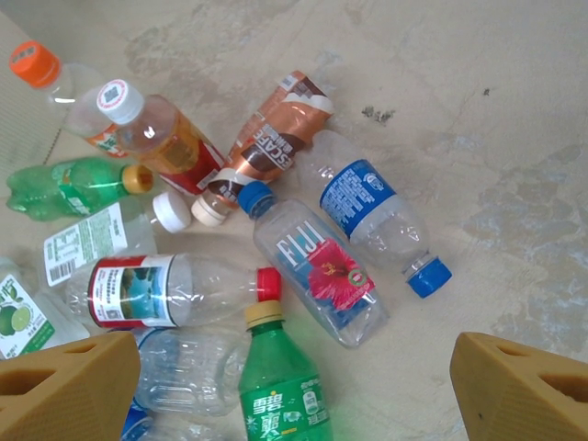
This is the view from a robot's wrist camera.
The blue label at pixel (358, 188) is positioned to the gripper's right.
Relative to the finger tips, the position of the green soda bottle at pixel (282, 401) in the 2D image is lower.
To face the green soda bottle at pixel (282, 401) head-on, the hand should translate 0.3 inches to the left and 5.8 inches down.
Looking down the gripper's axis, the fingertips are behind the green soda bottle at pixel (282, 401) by 3.7 inches.
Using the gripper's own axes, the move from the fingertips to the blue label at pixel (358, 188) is 1.9 inches to the right, 1.3 inches down and 7.6 inches forward.
